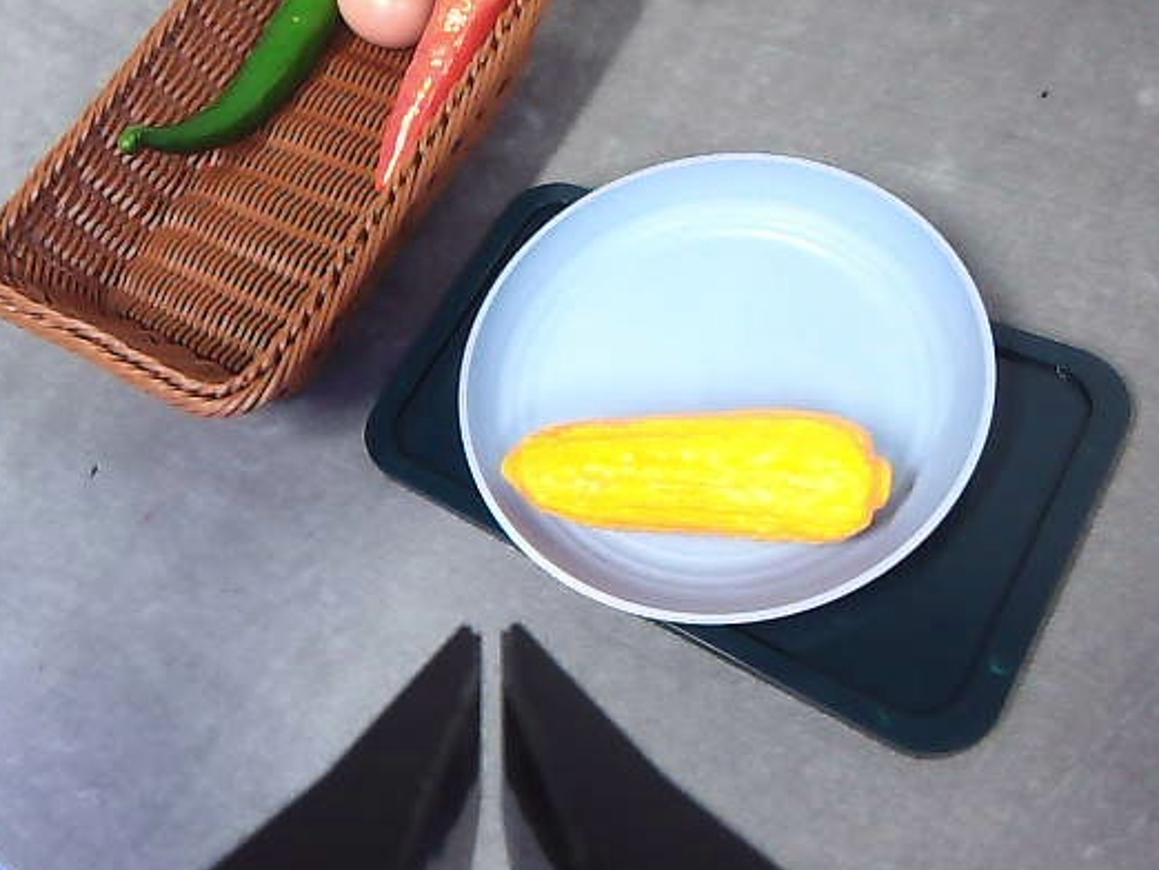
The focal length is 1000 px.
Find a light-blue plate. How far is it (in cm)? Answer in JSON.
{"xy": [718, 282], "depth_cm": 42.6}
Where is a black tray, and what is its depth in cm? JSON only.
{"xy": [915, 660], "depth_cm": 34.4}
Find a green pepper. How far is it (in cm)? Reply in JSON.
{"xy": [294, 41], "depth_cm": 52.6}
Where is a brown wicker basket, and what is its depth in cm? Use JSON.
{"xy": [205, 274], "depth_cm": 50.4}
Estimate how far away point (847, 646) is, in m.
0.352
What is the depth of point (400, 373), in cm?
45.1
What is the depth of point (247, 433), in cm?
46.6
